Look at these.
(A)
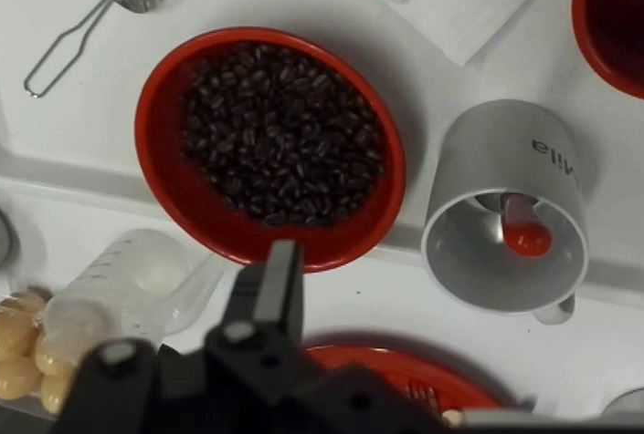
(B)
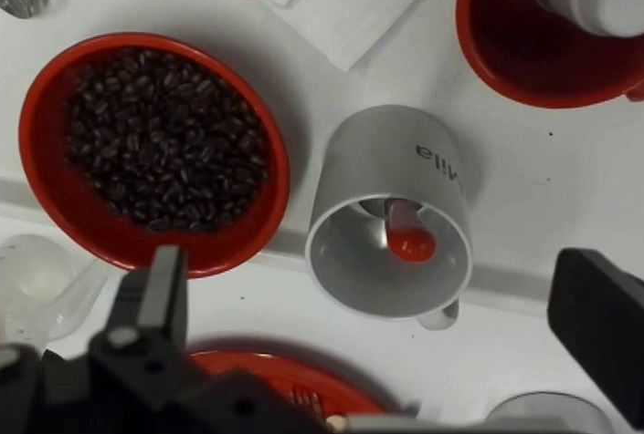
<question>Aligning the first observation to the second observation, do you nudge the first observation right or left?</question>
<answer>Left</answer>
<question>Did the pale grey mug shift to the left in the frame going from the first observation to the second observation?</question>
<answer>Yes</answer>
